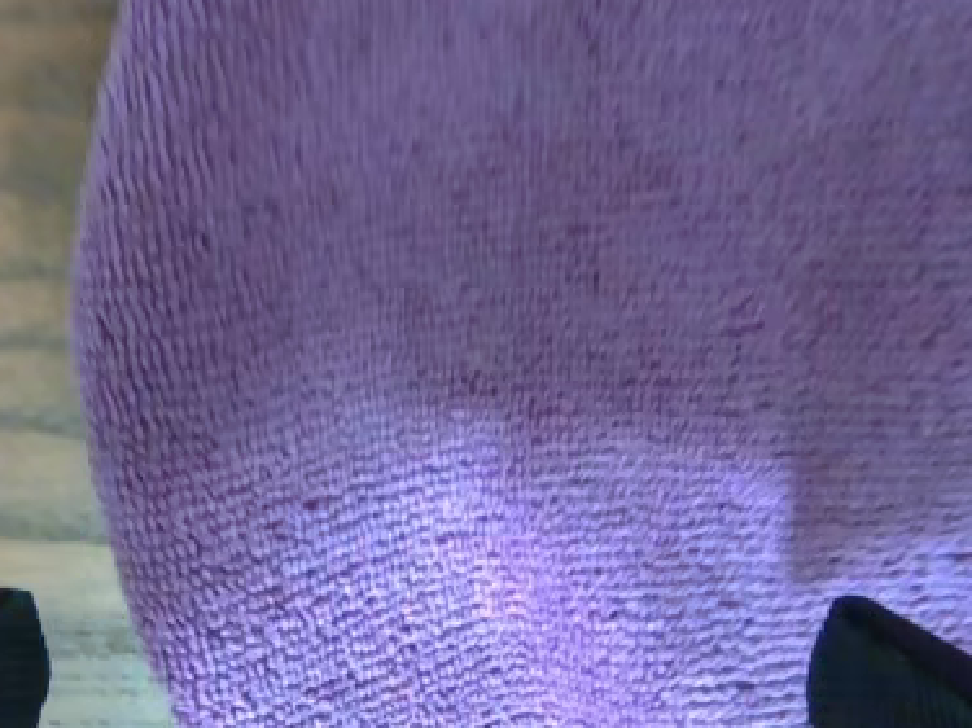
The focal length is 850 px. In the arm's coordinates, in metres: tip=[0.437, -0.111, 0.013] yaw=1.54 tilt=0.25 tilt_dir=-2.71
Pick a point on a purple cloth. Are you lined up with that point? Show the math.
Purple cloth: at (662, 244)
Going straight down, the gripper lands at: (423, 576)
Offset right in the image ≈ 0.028 m
Offset up in the image ≈ 0.044 m
Image right, in the arm's axes = (cos(yaw), sin(yaw)) = (cos(1.54), sin(1.54)) = (0.031, 1.000)
Image up, in the arm's axes = (-sin(yaw), cos(yaw)) = (-1.000, 0.031)
Move = offset right * image right + offset up * image up = 0.028 * (0.031, 1.000) + 0.044 * (-1.000, 0.031) = (-0.043, 0.029) m
Goal = tip + move = (0.437, -0.111) + (-0.043, 0.029) = (0.394, -0.082) m
Distance to move = sqrt((-0.043)^2 + 0.029^2) = 0.052 m
Lined up (within 0.02 m)? 0.052 >= 0.02, so no
